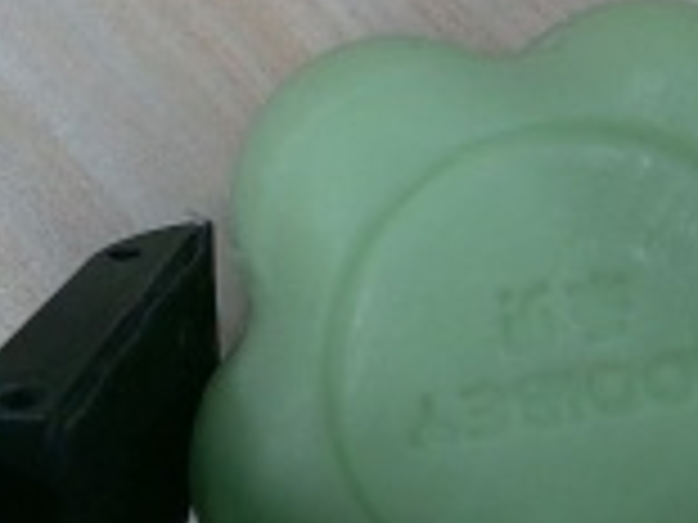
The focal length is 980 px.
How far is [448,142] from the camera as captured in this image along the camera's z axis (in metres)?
0.067

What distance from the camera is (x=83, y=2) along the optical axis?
11.5 cm

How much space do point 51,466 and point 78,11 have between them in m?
0.066

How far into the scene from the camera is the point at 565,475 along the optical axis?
0.212ft

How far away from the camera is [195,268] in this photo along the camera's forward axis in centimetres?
8.7

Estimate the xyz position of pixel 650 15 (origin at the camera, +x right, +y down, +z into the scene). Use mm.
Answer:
(22, -18, 70)

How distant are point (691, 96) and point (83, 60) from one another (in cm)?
7.4

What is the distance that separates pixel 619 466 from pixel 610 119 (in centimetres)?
2.3

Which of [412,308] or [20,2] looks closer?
[412,308]

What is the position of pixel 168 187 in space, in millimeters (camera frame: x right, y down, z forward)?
(-20, -9, 115)

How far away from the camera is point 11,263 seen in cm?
11.6

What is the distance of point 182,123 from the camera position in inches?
4.50

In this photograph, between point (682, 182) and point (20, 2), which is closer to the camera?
point (682, 182)

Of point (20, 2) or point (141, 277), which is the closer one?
point (141, 277)

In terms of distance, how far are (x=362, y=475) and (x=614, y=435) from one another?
0.017 metres

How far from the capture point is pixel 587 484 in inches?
2.54

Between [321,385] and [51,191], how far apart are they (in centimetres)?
6.0

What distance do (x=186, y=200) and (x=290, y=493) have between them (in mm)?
54

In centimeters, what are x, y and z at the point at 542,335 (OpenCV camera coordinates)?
(1.3, 0.5, 6.4)

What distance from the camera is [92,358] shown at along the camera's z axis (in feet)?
0.232

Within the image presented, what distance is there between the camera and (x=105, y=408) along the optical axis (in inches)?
2.76
